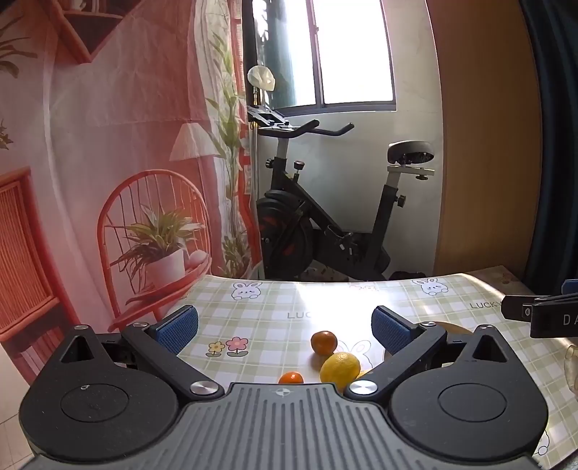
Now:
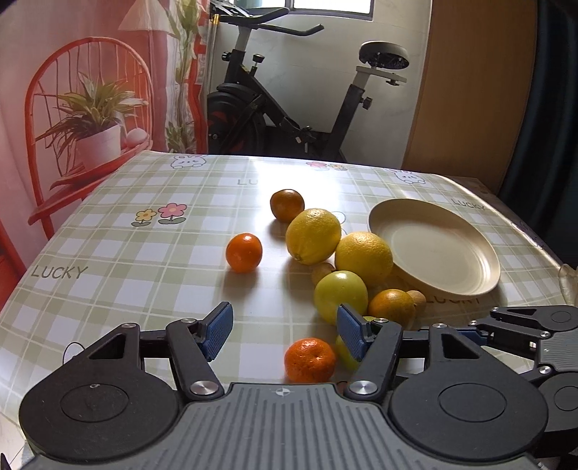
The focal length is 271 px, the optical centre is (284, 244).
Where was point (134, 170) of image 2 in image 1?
[200, 298]
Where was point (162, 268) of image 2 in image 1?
hidden
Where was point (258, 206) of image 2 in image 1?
[303, 341]
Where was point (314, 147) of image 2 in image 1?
[358, 247]
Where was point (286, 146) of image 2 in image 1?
[333, 250]
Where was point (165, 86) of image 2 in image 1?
[218, 206]
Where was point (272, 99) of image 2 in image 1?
[316, 205]
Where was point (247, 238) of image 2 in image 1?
[292, 376]
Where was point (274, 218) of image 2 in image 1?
[314, 352]
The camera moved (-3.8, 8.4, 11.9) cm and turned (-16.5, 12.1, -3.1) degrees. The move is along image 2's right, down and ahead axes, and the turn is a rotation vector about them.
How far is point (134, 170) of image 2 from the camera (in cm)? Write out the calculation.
Same point in image 1: (200, 298)
Lens distortion: too large to triangulate
Estimated depth: about 45.1 cm
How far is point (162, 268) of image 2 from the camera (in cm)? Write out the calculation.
Same point in image 1: hidden, so can't triangulate
Estimated depth: about 26.3 cm
